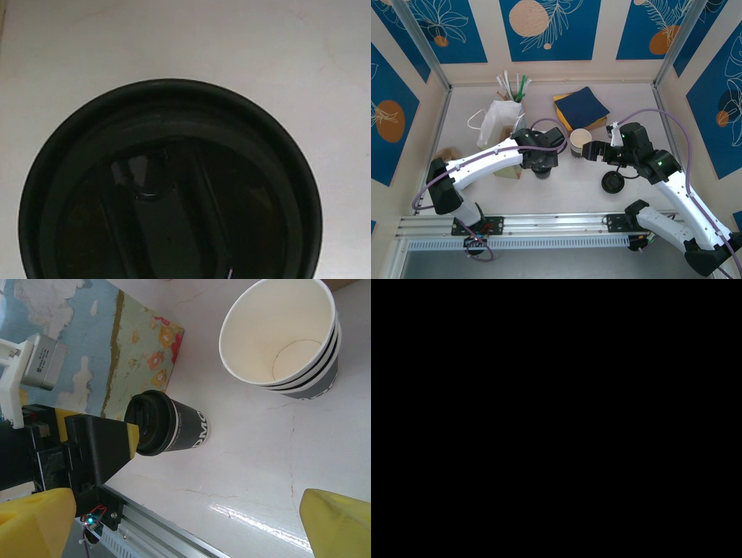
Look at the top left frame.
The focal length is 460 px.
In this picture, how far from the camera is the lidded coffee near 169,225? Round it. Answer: Roughly 12 centimetres
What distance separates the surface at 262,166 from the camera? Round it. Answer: Roughly 12 centimetres
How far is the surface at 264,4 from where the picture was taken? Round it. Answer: Roughly 24 centimetres
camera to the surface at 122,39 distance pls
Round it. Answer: Roughly 24 centimetres
